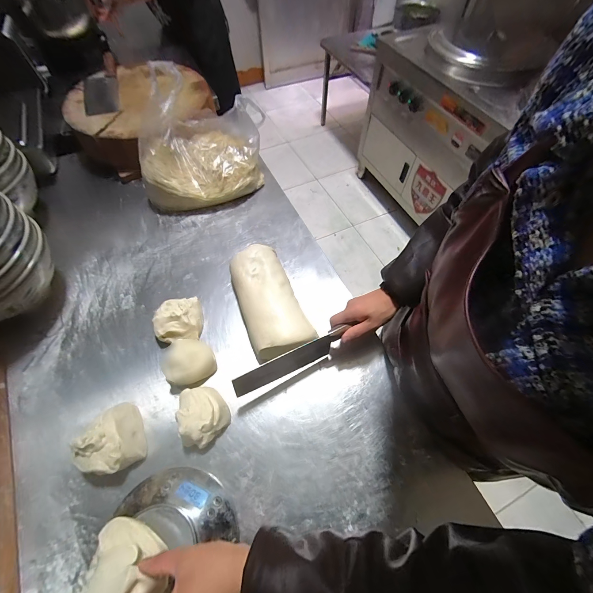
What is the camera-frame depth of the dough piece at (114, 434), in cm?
43.7
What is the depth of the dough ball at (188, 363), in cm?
51.0
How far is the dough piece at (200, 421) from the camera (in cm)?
46.1
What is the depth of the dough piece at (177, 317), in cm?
55.3
